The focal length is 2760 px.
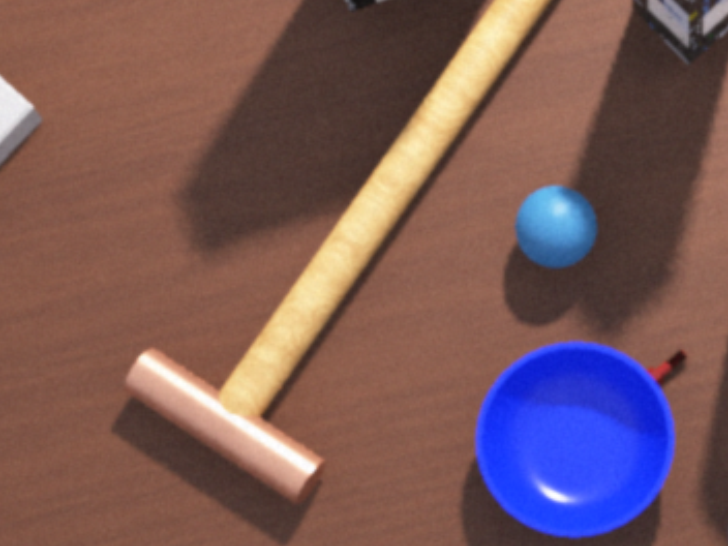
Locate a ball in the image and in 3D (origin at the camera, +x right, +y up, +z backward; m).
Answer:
(555, 226), at (0.099, 0.024, -1.426)

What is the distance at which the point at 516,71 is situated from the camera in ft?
4.903

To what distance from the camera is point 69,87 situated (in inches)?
59.89

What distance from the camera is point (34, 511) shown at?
1.462 m

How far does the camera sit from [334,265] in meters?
1.452

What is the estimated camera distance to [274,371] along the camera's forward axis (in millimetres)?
1443

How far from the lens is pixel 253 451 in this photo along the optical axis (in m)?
1.430

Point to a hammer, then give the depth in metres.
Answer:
(348, 251), 1.453 metres
